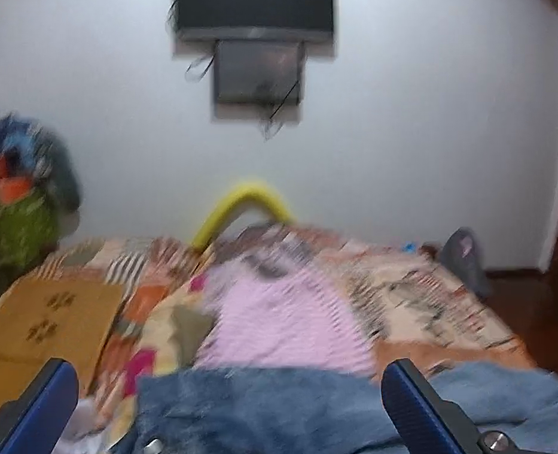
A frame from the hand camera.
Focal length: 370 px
Input: Depth to point <94, 162>, please. (in metres) Round it.
Output: Roughly 1.6m from the viewpoint.
Input: Depth estimate for point <246, 259>, please. (in metres) Round it.
Output: Roughly 1.0m from the viewpoint.
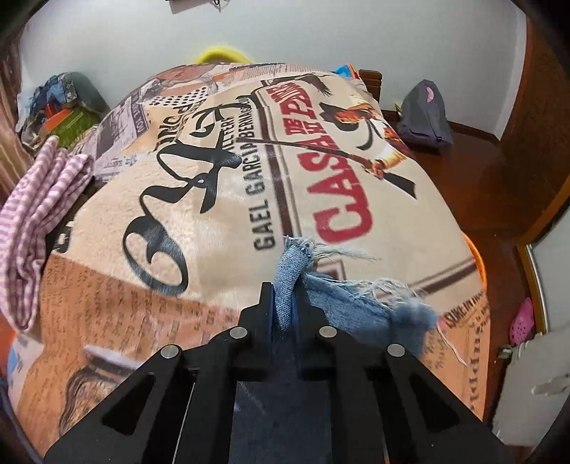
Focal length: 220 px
Input: Depth to point <335, 294>, please. (in metres) Round it.
Output: Roughly 0.1m from the viewpoint.
Input: Depth estimate for point <421, 155>, please. (in metres) Round it.
Output: Roughly 1.0m from the viewpoint.
